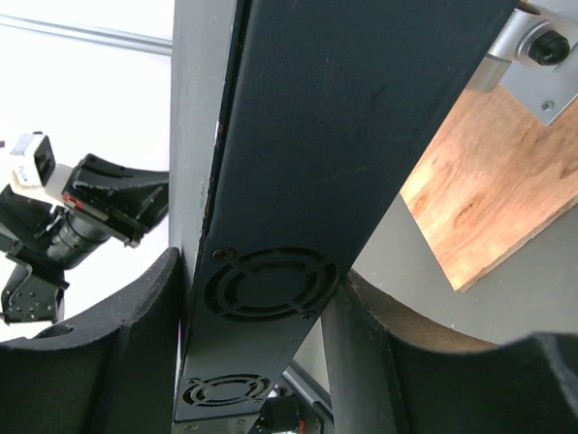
Tell me how much farther the gripper must advance to line up with the wooden board at pixel (495, 177). (in millimetres) Number only.
169
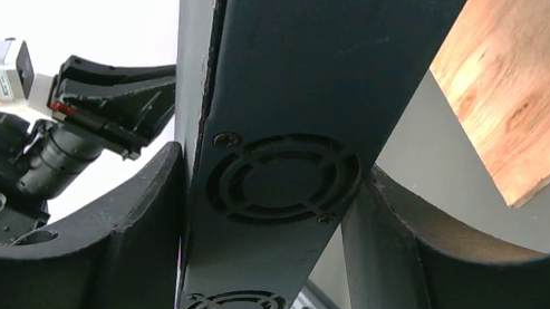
Tell me how much farther the gripper must advance to line up with the wooden board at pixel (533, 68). (in millimetres) Number only.
173
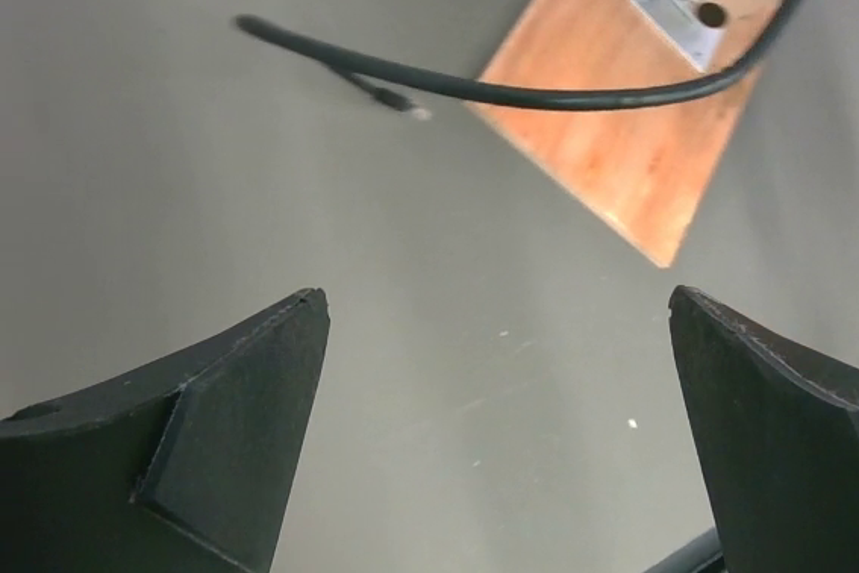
Tell me how much farther the gripper must advance to line up with the wooden board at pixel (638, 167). (in millimetres) Number only.
277
